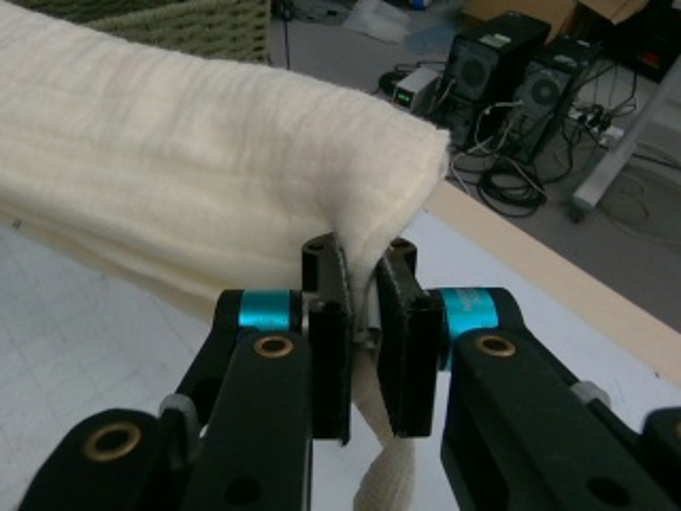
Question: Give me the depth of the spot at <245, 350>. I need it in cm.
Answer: 6.7cm

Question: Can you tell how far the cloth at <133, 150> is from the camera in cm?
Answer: 14.2cm

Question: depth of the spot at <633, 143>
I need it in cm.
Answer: 162.7cm

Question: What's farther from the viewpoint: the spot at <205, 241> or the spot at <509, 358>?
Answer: the spot at <205, 241>

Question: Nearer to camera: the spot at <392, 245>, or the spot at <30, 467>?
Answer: the spot at <392, 245>

